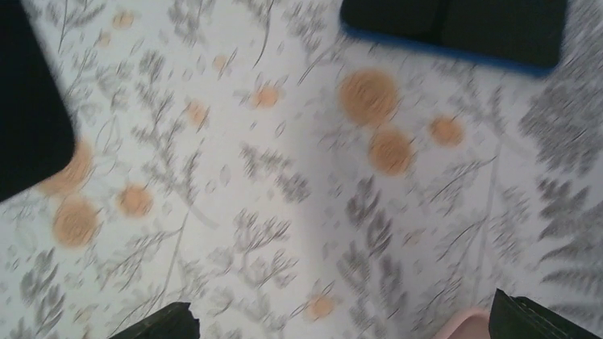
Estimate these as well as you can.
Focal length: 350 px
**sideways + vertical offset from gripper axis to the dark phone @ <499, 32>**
Along its own axes, the gripper should go toward the dark phone @ <499, 32> by 9.5 centimeters to the right and 7.2 centimeters up.

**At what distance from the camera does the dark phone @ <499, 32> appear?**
From the viewpoint of this photo, the dark phone @ <499, 32> is 22.5 centimeters away.

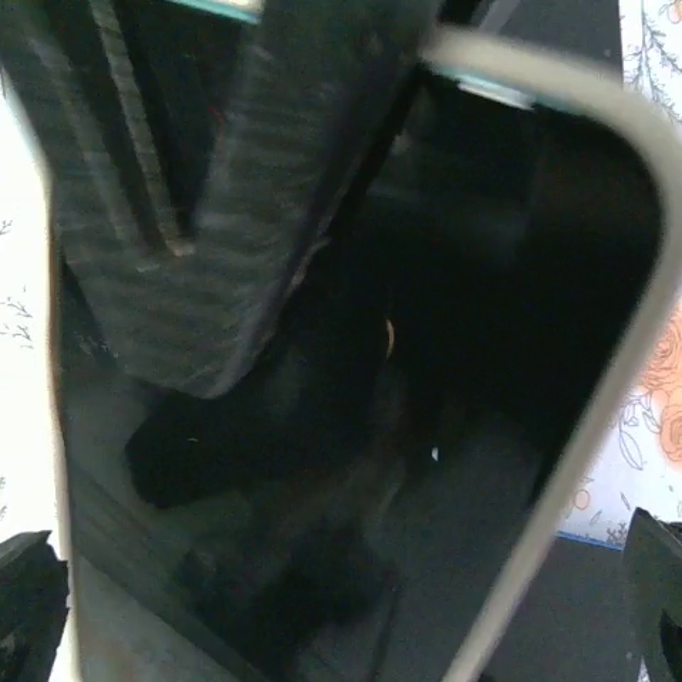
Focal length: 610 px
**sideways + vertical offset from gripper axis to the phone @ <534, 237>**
Along its own axes, the gripper should go toward the phone @ <534, 237> by 1.8 centimeters to the right and 5.5 centimeters up.

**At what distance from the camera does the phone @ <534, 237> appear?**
From the viewpoint of this photo, the phone @ <534, 237> is 6.1 centimeters away.

